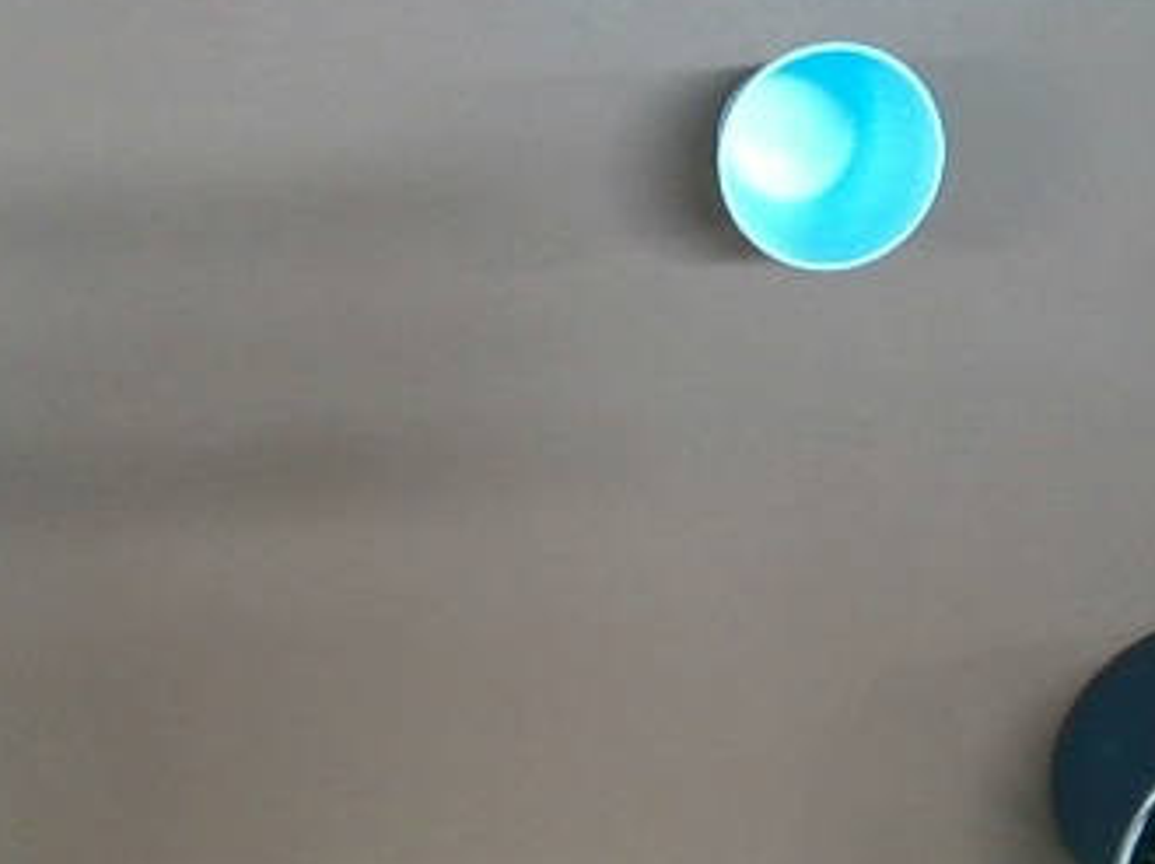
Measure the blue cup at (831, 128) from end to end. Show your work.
Actual size ~ 8.1 cm
Edges: (831, 43), (831, 267)
Size in the image = 267 - 43 = 224 px
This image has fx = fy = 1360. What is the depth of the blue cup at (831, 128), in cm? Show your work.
Distance from the camera = focal length * actual size / size in the image = 1360 * 8.1 / 224 = 49.2 cm
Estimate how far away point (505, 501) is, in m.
0.58
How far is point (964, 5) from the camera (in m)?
0.52
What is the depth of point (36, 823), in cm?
63.3
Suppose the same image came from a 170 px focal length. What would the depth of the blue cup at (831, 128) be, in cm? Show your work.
Distance from the camera = focal length * actual size / size in the image = 170 * 8.1 / 224 = 6.1 cm
